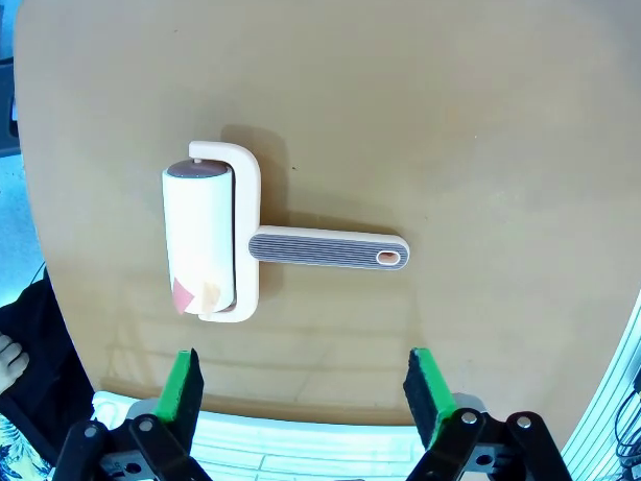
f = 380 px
depth of the roller near (253, 243) - 10.0 inches
the spot at (20, 399) depth (from camera) - 16.0 inches
distance camera to the spot at (476, 249) - 10.4 inches
the spot at (561, 214) depth value - 9.6 inches
